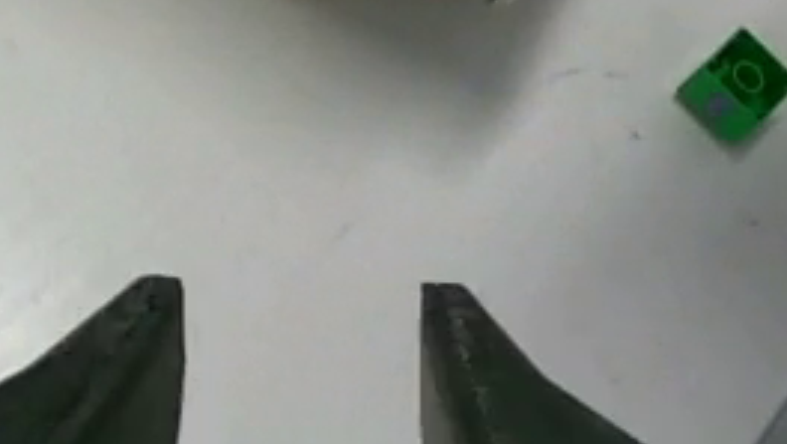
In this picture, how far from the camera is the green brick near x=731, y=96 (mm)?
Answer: 445 mm.
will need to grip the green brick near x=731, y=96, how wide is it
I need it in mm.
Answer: 39 mm.
